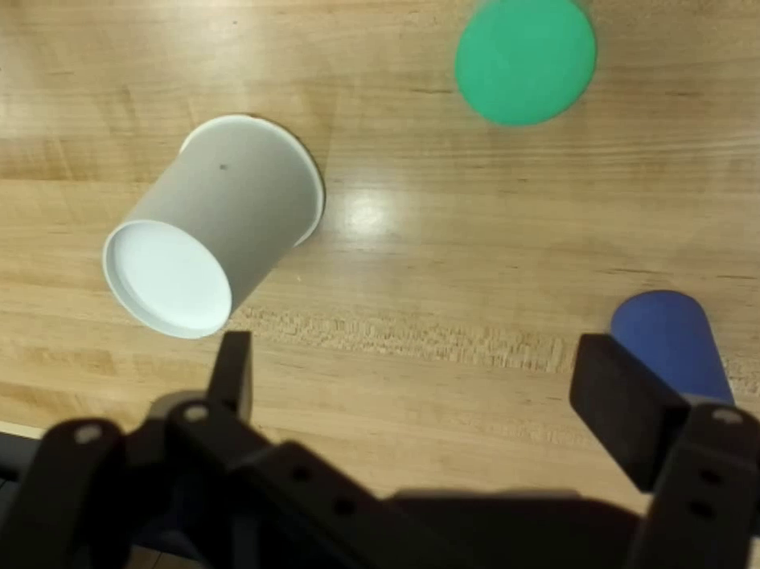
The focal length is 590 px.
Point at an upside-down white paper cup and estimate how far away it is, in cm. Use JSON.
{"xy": [208, 216], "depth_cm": 22.8}
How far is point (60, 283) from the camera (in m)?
0.394
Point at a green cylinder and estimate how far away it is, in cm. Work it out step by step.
Pixel: (526, 61)
Endpoints: (453, 63), (595, 63)
Apparent size = 595 − 453 = 142 px
True size ≈ 3.7 cm
Distance from the camera = focal length × true size / apparent size = 590 × 3.7 / 142 = 15.4 cm
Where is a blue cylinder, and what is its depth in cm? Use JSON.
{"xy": [668, 342], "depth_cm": 23.5}
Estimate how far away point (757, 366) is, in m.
0.268
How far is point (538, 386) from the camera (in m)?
0.314
